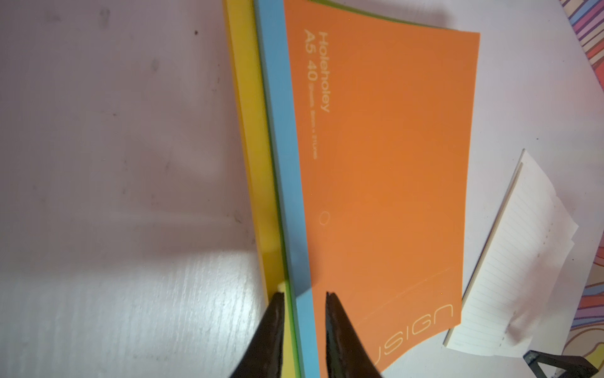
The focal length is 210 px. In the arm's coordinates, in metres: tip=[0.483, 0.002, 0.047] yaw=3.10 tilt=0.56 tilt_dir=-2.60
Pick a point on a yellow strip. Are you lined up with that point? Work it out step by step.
Yellow strip: at (271, 261)
Spot straight below the gripper: (299, 299)
Error right in the picture ~ -0.012 m
Error up in the picture ~ 0.020 m
Picture right, in the arm's axes = (cos(yaw), sin(yaw)) = (cos(3.10), sin(3.10)) = (-0.999, 0.042)
Picture up, in the arm's axes = (-sin(yaw), cos(yaw)) = (-0.042, -0.999)
Move = error right * picture right + error up * picture up = -0.012 * (-0.999, 0.042) + 0.020 * (-0.042, -0.999) = (0.011, -0.020) m
New position = tip + move = (0.483, 0.002) + (0.011, -0.020) = (0.494, -0.018) m
Distance to move = sqrt(0.011**2 + (-0.020)**2) = 0.023 m
Lined up (within 0.02 m)? 0.023 >= 0.02, so no
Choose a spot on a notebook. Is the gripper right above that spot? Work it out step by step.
Notebook: at (529, 243)
Spot straight below the gripper: (299, 299)
Error right in the picture ~ 0.364 m
Error up in the picture ~ -0.060 m (as if seen from straight overhead; perspective puts the point's pixel above the landing spot)
Picture right, in the arm's axes = (cos(yaw), sin(yaw)) = (cos(3.10), sin(3.10)) = (-0.999, 0.042)
Picture up, in the arm's axes = (-sin(yaw), cos(yaw)) = (-0.042, -0.999)
Move = error right * picture right + error up * picture up = 0.364 * (-0.999, 0.042) + (-0.060) * (-0.042, -0.999) = (-0.361, 0.075) m
New position = tip + move = (0.483, 0.002) + (-0.361, 0.075) = (0.122, 0.077) m
Distance to move = sqrt((-0.361)**2 + 0.075**2) = 0.369 m
Lined up (within 0.02 m)? 0.369 >= 0.02, so no
